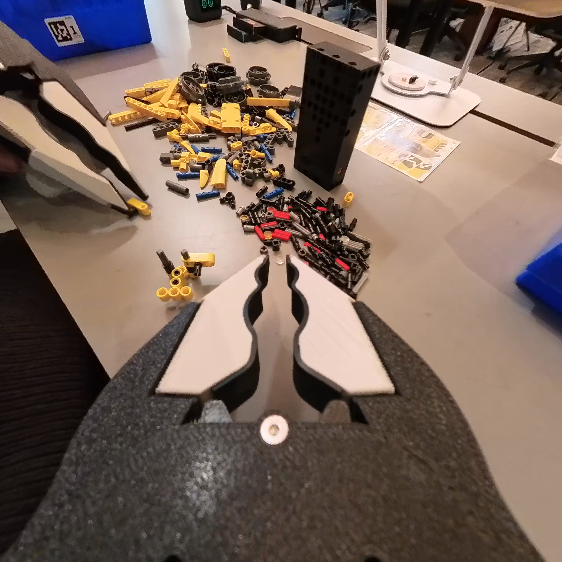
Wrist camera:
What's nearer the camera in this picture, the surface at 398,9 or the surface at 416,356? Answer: surface at 416,356
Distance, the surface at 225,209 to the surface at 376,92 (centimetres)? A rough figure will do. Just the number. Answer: 35
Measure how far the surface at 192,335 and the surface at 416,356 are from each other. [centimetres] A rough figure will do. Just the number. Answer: 7
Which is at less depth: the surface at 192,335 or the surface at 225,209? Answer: surface at 192,335
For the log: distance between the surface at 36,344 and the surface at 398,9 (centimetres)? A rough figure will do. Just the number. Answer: 248
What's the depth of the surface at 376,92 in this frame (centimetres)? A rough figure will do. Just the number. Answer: 39
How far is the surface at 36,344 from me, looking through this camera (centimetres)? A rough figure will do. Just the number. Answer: 16
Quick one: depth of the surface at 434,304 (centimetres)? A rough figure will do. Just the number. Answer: 19
